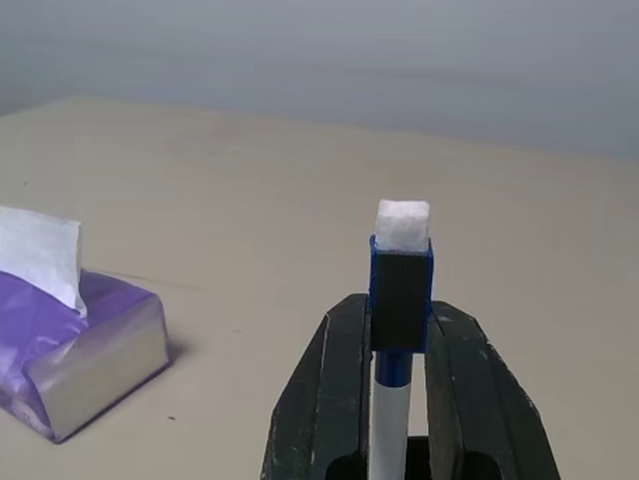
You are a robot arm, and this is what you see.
> Which one is deeper in the image, pixel (200, 223) or the marker near (396, 357)?
pixel (200, 223)
> Please report the distance between the lens and pixel (25, 178). Give it in centimetres.
76.2
> If I'm looking through this camera, how far away is pixel (141, 112)? Give it in centimetres.
113.6
> Estimate the extra distance from the camera to pixel (632, 41) compared with pixel (254, 400). Give it in centimetres.
78.3
> Looking at this photo, what's the depth of pixel (155, 367)? Give it in centimetres.
39.3
> Using depth, how far is the marker near (396, 357) from pixel (25, 178)? Give it in centimetres.
77.1
> Estimate how far pixel (141, 112) lies from pixel (632, 41) in the physical scene. Give it in centimetres.
103.1
